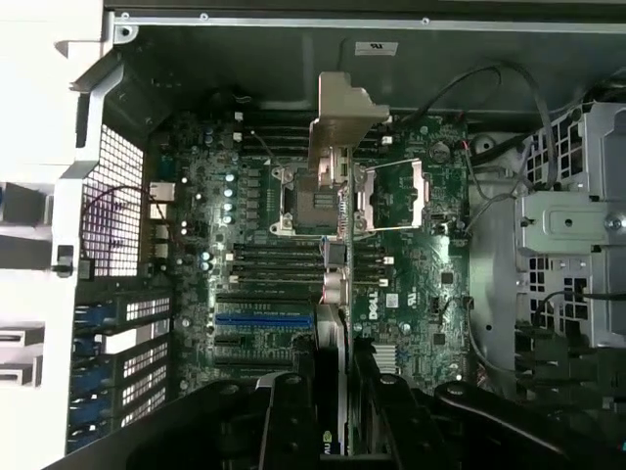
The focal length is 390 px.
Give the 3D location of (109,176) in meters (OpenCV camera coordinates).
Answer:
(-0.152, -0.047, 0.287)

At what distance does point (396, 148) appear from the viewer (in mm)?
382

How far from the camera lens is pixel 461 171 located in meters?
0.380

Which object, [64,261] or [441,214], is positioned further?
[441,214]

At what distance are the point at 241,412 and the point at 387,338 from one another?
28.8cm

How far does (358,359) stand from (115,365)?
0.206m

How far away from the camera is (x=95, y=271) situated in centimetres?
27.3

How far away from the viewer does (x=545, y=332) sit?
30.0cm

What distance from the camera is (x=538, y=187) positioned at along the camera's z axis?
14.22 inches

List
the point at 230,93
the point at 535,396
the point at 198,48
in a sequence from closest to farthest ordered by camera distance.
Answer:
the point at 198,48
the point at 535,396
the point at 230,93

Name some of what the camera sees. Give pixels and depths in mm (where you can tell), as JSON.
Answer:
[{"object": "CPU socket", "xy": [313, 202], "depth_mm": 377}, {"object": "gpu", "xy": [338, 246]}]

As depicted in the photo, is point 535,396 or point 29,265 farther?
point 29,265

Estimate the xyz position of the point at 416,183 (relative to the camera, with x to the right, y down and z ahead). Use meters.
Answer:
(0.090, -0.049, 0.332)

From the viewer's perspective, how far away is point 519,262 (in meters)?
0.387

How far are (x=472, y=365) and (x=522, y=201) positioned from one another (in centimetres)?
16.4

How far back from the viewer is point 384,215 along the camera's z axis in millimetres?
377

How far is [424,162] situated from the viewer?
38.1 cm

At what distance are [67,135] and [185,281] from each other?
169 mm
